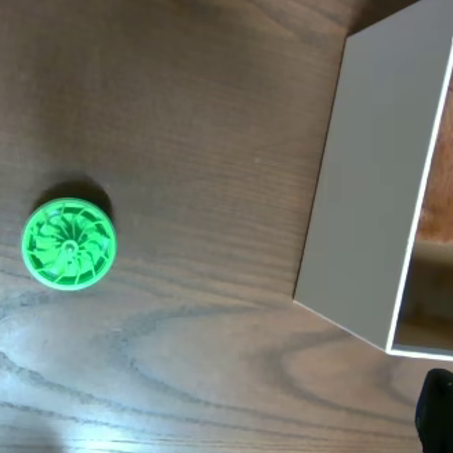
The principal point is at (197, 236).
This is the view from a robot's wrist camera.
Operator: What is the vector from the point where the gripper's fingertips close together to the green disc? Camera axes: x right, y down, z forward. Unit: millimetres.
Robot: (-71, -28, 152)
